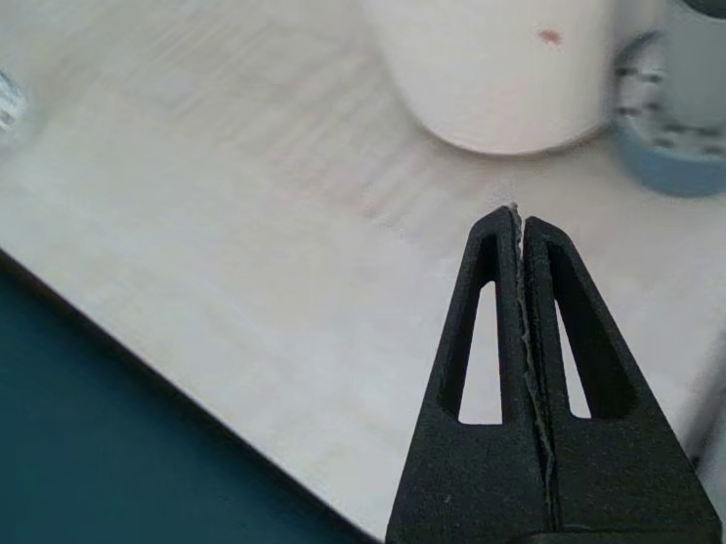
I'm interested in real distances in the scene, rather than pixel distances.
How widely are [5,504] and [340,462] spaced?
23.93 inches

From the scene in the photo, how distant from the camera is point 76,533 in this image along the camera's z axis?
31.54 inches

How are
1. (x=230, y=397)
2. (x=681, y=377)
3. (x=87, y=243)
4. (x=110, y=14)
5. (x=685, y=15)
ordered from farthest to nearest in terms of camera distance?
1. (x=110, y=14)
2. (x=87, y=243)
3. (x=230, y=397)
4. (x=681, y=377)
5. (x=685, y=15)

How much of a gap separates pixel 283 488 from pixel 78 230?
361mm

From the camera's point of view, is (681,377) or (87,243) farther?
(87,243)

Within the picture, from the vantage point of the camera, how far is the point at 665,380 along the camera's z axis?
0.387m

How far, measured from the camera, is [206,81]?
2.045 ft

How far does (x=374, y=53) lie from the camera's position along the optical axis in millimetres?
574

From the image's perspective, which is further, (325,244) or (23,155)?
(23,155)

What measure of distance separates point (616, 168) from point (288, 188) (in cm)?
26.4

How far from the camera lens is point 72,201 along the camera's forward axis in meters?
0.611

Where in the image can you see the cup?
(723,16)

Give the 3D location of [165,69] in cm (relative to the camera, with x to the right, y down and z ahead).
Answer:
(-18.8, -19.7, 64.8)

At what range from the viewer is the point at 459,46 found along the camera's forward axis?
375mm

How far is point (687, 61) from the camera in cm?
34.3

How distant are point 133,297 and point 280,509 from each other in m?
0.328

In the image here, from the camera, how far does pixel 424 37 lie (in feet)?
1.254

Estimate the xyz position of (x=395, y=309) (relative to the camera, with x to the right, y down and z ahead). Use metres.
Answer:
(0.025, 0.027, 0.469)
